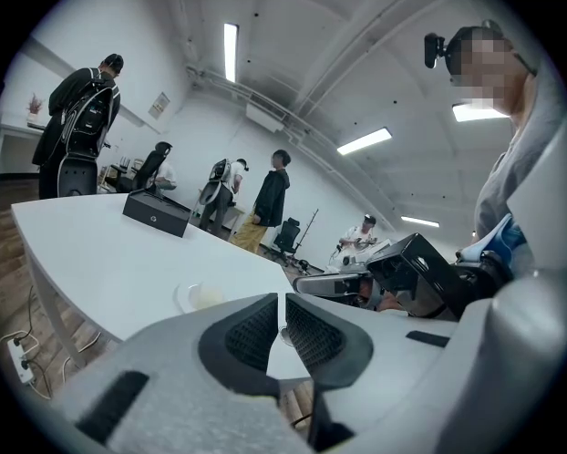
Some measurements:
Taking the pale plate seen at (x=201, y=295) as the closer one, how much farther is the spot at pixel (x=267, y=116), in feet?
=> 7.6 feet
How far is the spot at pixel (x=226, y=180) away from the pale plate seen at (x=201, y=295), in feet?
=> 7.1 feet
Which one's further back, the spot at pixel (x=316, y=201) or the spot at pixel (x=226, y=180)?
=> the spot at pixel (x=316, y=201)
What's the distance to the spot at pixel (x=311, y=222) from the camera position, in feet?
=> 13.1 feet
